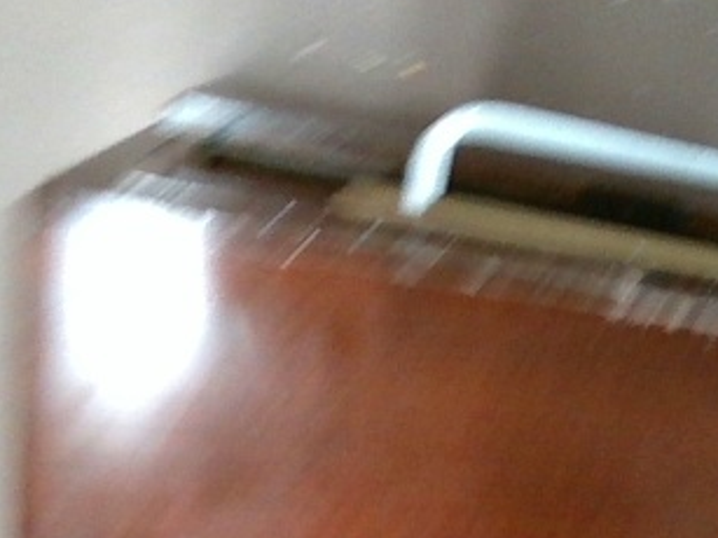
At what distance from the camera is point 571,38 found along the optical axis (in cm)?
40.7

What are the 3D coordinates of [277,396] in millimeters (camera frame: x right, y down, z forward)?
(-20, 32, 225)

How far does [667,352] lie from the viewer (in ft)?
0.729

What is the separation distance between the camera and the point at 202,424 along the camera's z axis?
227 mm

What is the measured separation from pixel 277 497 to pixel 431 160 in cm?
11.3

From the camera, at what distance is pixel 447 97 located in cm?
41.3

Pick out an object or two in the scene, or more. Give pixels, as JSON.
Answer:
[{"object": "handle", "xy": [658, 169]}]

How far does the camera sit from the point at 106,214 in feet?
0.720

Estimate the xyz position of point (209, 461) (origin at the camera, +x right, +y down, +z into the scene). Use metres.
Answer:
(-0.037, 0.048, 0.230)

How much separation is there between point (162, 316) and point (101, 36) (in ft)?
0.730

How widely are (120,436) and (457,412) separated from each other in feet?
0.271

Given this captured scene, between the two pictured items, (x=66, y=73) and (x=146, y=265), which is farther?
(x=66, y=73)

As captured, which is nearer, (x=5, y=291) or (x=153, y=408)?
(x=153, y=408)

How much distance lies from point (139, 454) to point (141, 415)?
0.42 inches

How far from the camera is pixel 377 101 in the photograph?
0.413 m

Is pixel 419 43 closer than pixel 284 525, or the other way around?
pixel 284 525

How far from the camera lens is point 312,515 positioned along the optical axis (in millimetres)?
234

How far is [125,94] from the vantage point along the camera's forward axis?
41.2cm
